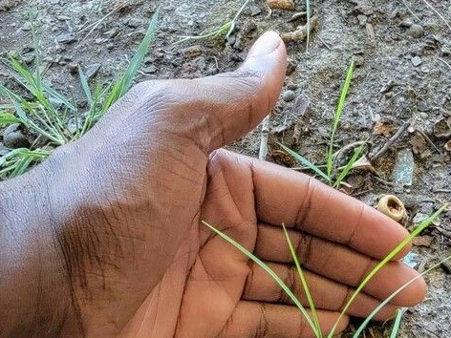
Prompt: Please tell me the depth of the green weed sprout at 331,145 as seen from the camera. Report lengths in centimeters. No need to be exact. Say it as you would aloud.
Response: fifty-one centimetres

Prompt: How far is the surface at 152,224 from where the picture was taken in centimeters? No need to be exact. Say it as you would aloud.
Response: forty-three centimetres

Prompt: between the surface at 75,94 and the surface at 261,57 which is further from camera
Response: the surface at 75,94

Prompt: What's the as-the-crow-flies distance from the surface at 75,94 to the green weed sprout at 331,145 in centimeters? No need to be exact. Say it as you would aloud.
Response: seventeen centimetres

